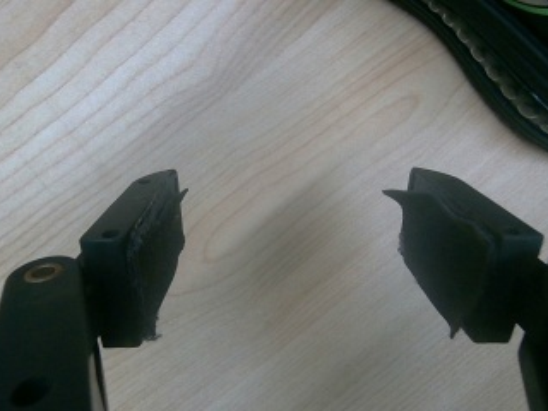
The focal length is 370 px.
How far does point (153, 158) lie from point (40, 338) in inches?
4.00

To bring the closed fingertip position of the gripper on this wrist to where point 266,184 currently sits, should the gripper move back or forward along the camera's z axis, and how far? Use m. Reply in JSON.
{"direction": "forward", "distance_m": 0.041}

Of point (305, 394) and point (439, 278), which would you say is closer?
point (439, 278)

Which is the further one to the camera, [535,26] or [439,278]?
[535,26]

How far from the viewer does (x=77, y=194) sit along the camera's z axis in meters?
0.149

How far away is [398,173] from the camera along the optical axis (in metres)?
0.149

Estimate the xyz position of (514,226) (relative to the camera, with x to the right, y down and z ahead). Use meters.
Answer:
(0.048, 0.004, 0.074)

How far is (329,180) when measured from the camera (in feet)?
0.488

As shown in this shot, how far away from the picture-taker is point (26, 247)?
0.488 ft

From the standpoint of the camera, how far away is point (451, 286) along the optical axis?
85 mm

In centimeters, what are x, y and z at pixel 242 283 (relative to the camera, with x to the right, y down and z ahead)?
(-1.3, 3.1, 14.9)

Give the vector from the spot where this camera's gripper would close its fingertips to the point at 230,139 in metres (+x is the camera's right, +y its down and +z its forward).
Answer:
(-0.021, -0.022, 0.041)

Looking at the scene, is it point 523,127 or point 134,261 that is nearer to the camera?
point 134,261

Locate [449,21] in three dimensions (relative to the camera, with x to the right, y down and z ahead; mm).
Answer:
(67, -71, 143)

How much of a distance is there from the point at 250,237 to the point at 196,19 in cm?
9.0

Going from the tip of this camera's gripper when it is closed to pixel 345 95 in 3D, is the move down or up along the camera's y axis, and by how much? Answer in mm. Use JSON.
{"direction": "up", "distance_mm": 39}

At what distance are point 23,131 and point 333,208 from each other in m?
0.129

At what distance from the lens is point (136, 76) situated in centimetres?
14.8

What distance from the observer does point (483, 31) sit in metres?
0.138

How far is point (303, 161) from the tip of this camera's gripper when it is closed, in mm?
44

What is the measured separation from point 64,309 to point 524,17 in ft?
0.538

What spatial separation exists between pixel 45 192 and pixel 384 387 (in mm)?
158

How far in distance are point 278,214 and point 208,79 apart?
6.1 cm

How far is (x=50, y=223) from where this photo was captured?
0.488ft

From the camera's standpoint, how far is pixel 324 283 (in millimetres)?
149
